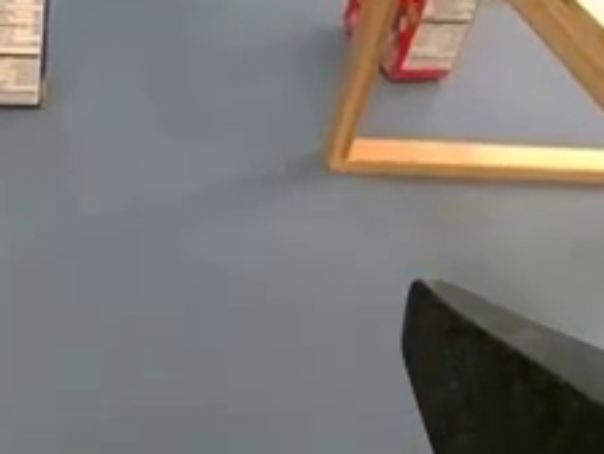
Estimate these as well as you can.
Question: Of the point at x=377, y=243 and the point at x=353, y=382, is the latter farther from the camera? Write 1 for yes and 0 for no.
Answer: 0

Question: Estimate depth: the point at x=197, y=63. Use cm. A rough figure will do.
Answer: around 53 cm

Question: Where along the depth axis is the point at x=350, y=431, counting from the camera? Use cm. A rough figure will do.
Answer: around 35 cm

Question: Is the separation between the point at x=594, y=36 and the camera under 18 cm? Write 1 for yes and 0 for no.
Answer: 0

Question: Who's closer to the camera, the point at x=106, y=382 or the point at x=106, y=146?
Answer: the point at x=106, y=382

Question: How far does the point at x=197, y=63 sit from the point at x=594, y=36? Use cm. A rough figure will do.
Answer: around 29 cm

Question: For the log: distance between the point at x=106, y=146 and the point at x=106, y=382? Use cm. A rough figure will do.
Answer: around 15 cm

